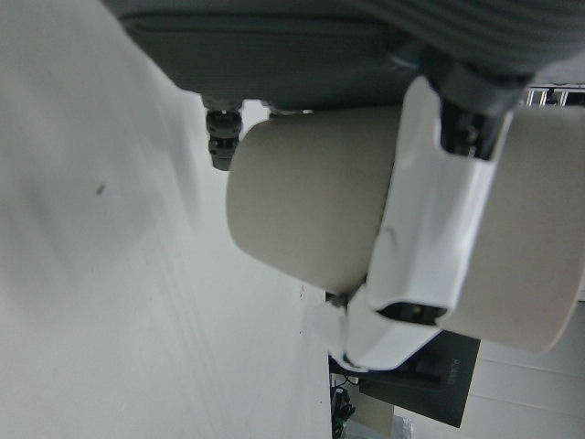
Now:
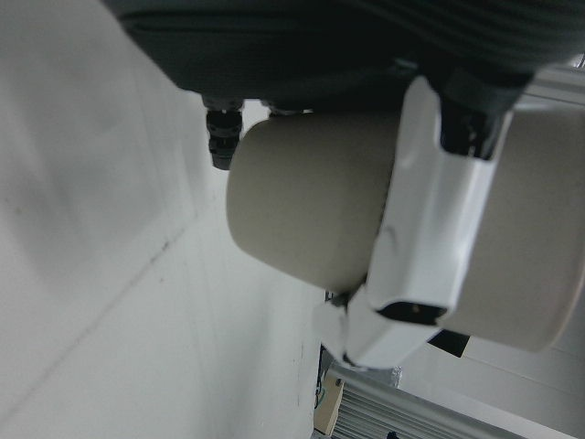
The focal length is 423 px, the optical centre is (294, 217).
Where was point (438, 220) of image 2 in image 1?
moved
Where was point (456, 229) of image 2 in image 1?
moved
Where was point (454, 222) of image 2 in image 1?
moved
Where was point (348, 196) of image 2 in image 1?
moved
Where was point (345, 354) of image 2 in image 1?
on the gripper
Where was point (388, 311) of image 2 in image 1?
on the gripper
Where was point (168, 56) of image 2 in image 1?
on the gripper
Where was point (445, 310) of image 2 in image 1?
on the gripper
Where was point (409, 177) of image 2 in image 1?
moved
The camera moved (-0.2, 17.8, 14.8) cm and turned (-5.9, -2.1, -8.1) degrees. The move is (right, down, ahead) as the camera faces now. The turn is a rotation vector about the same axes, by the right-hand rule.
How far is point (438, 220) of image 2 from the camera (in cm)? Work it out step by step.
Match in image 1: it moved, so can't triangulate
Depth: about 7.7 cm
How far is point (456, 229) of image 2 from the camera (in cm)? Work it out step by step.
Match in image 1: it moved, so can't triangulate
Depth: about 7.7 cm
